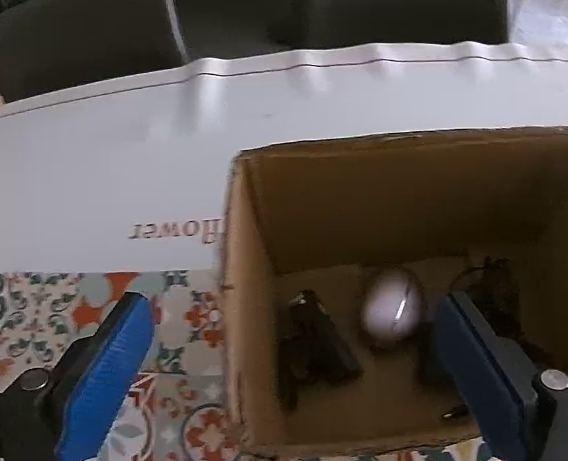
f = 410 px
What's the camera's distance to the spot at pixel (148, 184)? approx. 40.7 cm
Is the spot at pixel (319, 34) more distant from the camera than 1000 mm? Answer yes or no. no
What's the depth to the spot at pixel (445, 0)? approx. 55.6 cm
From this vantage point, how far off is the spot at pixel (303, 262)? approx. 31.0 cm
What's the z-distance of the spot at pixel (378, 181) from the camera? approx. 22.4 cm
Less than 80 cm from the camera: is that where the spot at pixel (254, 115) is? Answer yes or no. yes
